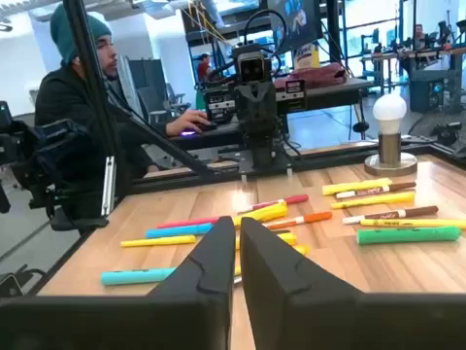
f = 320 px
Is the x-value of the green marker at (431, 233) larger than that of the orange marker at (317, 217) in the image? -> yes
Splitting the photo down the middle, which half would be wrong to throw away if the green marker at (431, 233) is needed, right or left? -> right
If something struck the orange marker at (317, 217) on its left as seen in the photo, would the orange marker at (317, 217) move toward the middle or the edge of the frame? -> the edge
